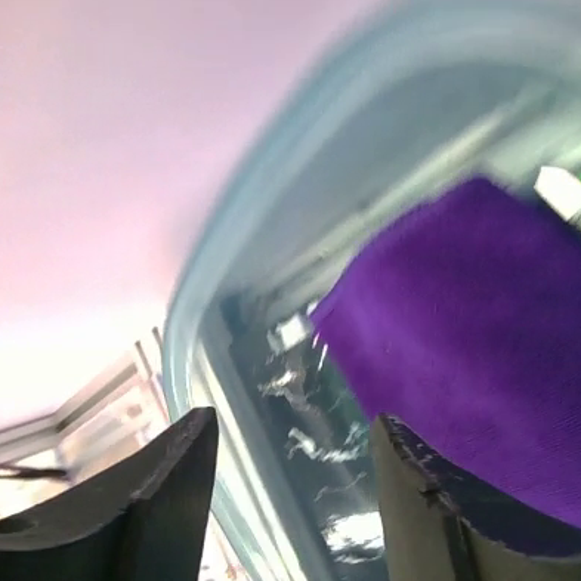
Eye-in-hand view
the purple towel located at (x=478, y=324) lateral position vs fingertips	80 mm right
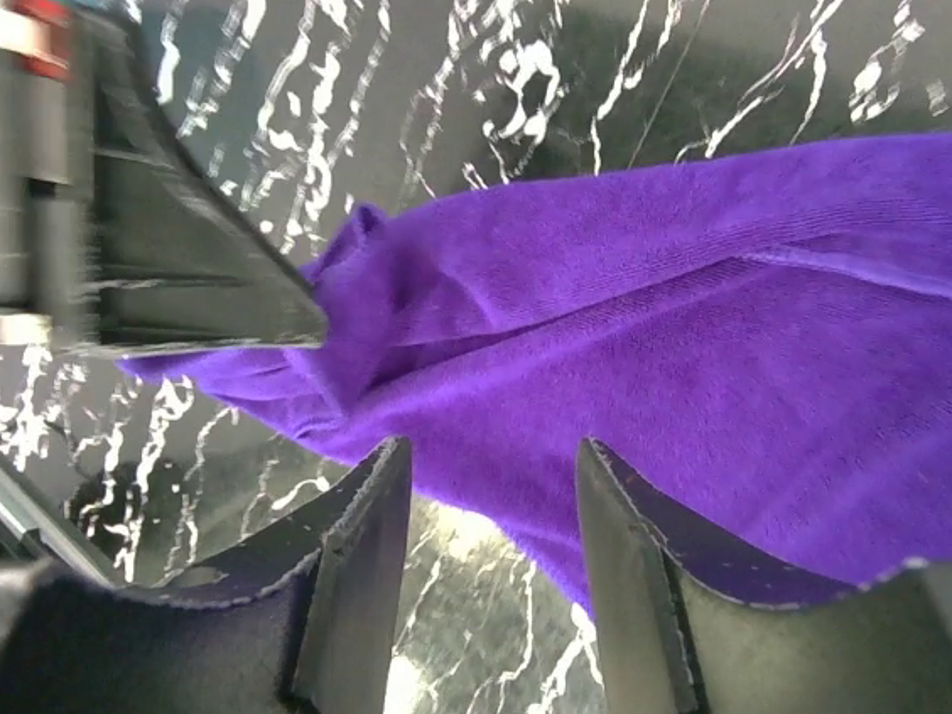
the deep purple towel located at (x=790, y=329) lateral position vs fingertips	112 mm right
